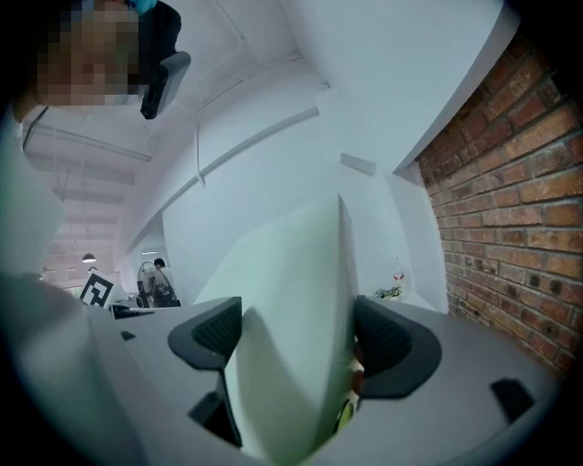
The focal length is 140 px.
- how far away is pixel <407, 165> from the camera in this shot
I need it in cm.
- The camera sees pixel <407, 165> at a depth of 55.8 centimetres.
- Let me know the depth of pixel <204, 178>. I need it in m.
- Pixel <204, 178> has a depth from the camera of 1.208 metres.
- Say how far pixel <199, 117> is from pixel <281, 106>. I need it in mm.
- The 3D distance between pixel <199, 117> and pixel <281, 106> comes to 1214 millimetres.
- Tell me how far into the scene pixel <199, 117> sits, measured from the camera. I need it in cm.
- Looking through the camera, pixel <199, 117> is about 124.8 centimetres away.
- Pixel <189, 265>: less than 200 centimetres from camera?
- yep
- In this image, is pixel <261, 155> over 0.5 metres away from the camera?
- yep
